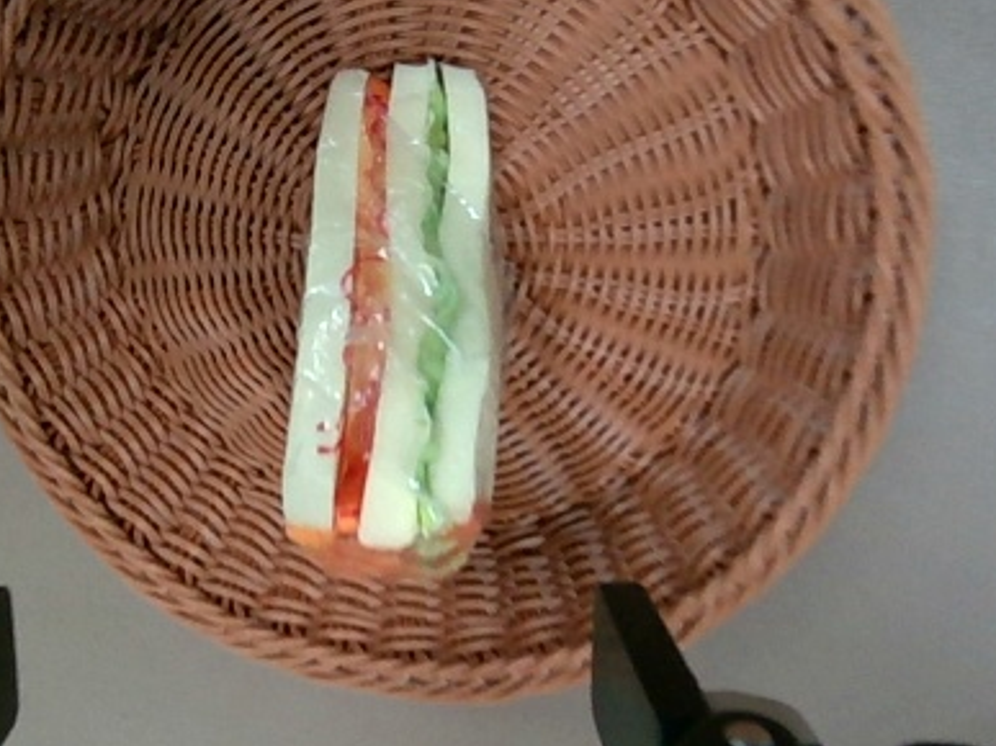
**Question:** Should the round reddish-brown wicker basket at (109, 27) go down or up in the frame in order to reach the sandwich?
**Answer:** Down.

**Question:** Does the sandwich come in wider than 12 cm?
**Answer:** No.

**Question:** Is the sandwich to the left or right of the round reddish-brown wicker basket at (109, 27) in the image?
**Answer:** Right.

